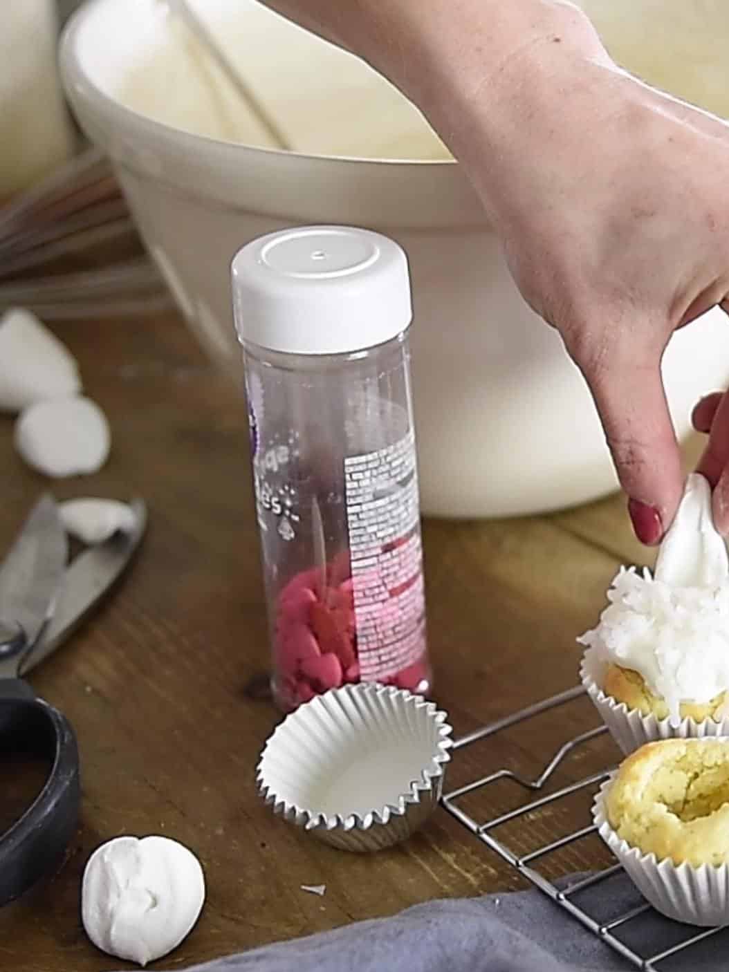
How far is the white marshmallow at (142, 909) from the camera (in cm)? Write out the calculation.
Opposite edges: (145, 836), (144, 966)
Physical size ≈ 3.0 cm
Size in the image = √((145 − 144)² + (966 − 836)²) = 130 px
Focal length ≈ 2940 px
Distance from the camera = focal length × physical size / size in the image = 2940 × 3.0 / 130 = 67.8 cm
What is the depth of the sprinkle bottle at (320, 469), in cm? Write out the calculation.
Opposite edges: (314, 226), (359, 682)
Physical size ≈ 11.2 cm
Size in the image = √((359 − 314)² + (682 − 226)²) = 458 px
Distance from the camera = focal length × physical size / size in the image = 2940 × 11.2 / 458 = 71.9 cm
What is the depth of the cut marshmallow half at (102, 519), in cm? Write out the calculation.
Opposite edges: (62, 524), (134, 513)
Physical size ≈ 2.1 cm
Size in the image = √((134 − 62)² + (524 − 513)²) = 73 px
Distance from the camera = focal length × physical size / size in the image = 2940 × 2.1 / 73 = 84.6 cm
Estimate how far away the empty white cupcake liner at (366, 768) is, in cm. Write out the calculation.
Opposite edges: (258, 760), (450, 760)
Physical size ≈ 4.7 cm
Size in the image = 450 − 258 = 192 px
Distance from the camera = focal length × physical size / size in the image = 2940 × 4.7 / 192 = 72.0 cm
